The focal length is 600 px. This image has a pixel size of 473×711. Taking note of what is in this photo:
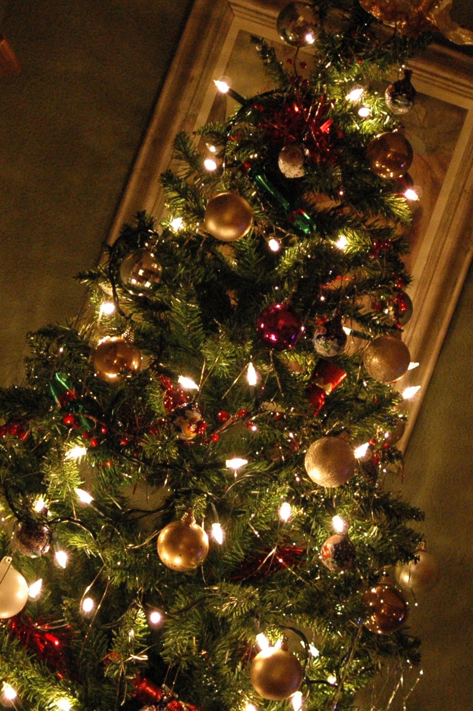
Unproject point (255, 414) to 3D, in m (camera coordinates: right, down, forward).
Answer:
(0.04, 0.11, 1.16)

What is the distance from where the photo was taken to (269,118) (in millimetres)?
1223

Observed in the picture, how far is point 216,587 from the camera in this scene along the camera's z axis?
111 centimetres

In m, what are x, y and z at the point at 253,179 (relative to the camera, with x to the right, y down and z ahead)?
(0.03, -0.35, 1.18)

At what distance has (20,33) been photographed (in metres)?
1.73

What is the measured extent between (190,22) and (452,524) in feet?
5.32

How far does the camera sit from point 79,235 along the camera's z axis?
5.84ft

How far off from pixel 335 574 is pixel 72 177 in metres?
1.31

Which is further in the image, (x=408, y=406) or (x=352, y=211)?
(x=408, y=406)

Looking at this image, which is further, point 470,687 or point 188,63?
point 188,63

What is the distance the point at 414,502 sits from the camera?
1.80 m

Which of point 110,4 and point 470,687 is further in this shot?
point 110,4

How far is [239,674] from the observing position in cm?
114

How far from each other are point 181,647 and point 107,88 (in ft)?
5.00

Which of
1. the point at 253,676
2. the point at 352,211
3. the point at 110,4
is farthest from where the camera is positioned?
the point at 110,4

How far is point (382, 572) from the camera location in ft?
3.93

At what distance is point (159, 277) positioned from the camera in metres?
1.11

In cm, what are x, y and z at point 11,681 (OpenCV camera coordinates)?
(-41, 59, 109)

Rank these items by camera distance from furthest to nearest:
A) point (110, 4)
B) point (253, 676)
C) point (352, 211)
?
1. point (110, 4)
2. point (352, 211)
3. point (253, 676)

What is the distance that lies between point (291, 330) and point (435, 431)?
0.97 metres

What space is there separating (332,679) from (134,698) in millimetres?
411

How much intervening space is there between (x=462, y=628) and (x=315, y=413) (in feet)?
2.40

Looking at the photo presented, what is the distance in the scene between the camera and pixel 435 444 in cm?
179
